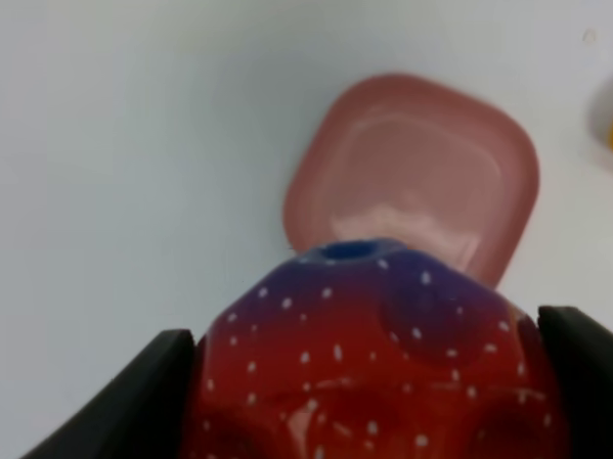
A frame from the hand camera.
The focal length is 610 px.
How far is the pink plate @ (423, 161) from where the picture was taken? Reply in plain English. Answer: The camera is separated from the pink plate @ (423, 161) by 37.8 cm.
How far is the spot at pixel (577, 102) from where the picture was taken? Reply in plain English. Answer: The camera is separated from the spot at pixel (577, 102) by 37.6 cm.
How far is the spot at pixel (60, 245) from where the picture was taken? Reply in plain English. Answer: The camera is separated from the spot at pixel (60, 245) by 40.7 cm.
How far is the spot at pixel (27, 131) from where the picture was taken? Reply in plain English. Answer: The camera is separated from the spot at pixel (27, 131) by 43.0 cm.
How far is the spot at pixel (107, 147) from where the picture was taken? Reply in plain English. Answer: The camera is separated from the spot at pixel (107, 147) by 41.8 cm.
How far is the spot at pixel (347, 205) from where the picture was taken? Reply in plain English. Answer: The camera is separated from the spot at pixel (347, 205) by 37.9 cm.
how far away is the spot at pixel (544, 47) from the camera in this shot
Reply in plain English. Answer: The spot at pixel (544, 47) appears at a camera distance of 38.7 cm.
